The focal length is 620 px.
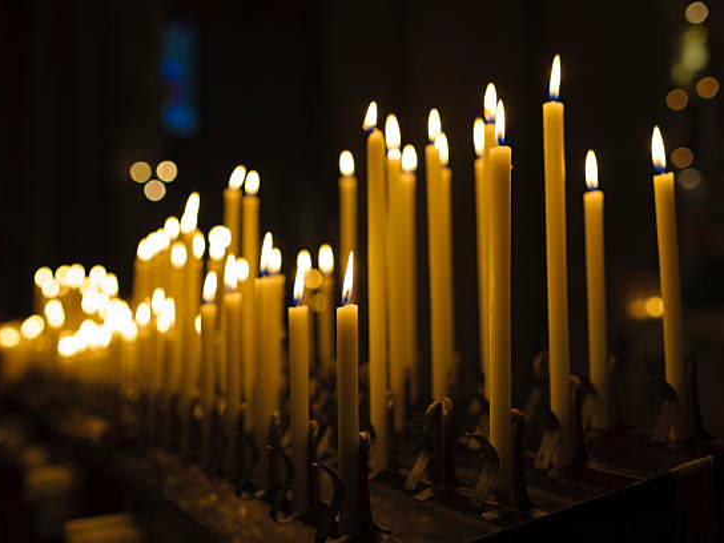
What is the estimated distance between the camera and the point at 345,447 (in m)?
0.51

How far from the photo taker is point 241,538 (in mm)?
523

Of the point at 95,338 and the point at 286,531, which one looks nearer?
the point at 286,531

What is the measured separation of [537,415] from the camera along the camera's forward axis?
0.72 m

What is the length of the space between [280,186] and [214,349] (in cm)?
410

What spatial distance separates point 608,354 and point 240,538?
454mm

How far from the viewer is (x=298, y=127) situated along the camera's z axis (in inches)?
244

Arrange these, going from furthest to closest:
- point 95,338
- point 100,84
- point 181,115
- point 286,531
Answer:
point 181,115 → point 100,84 → point 95,338 → point 286,531

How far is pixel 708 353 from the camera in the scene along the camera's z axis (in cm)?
167

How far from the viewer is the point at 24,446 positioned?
6.16ft

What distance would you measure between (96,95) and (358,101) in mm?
3390

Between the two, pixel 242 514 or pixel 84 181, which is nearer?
pixel 242 514

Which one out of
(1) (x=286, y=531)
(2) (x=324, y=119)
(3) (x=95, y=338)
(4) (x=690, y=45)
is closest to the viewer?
(1) (x=286, y=531)

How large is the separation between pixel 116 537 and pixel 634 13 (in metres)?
1.29

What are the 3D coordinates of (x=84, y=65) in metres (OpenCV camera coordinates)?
(-2.08, -1.54, 4.59)

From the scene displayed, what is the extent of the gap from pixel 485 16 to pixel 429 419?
3.39 feet

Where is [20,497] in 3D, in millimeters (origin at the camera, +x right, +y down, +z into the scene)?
(-850, 561, 1525)

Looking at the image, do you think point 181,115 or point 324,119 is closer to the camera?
point 324,119

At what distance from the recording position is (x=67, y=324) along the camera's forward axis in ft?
6.34

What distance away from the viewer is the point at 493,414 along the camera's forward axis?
20.7 inches

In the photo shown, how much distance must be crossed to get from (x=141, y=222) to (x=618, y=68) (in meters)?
3.81

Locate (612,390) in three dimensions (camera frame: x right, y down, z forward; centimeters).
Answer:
(28, 13, 69)

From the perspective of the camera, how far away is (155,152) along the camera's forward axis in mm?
4774
